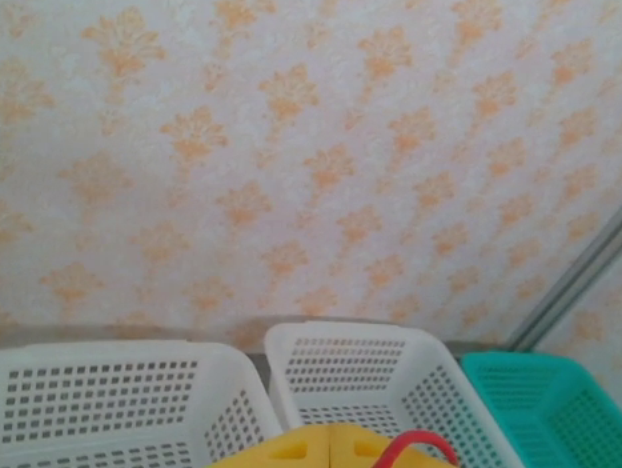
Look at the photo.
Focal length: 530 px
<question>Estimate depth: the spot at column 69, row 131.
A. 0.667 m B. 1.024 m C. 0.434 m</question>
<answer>C</answer>
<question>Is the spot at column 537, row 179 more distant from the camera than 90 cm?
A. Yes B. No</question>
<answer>B</answer>
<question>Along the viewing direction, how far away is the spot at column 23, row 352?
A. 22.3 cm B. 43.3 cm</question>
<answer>B</answer>
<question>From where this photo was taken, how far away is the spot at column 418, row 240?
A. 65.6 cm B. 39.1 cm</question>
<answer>A</answer>
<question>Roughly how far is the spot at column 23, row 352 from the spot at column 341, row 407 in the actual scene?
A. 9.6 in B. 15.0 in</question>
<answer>B</answer>
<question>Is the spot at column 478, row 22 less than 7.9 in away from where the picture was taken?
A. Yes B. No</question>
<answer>B</answer>
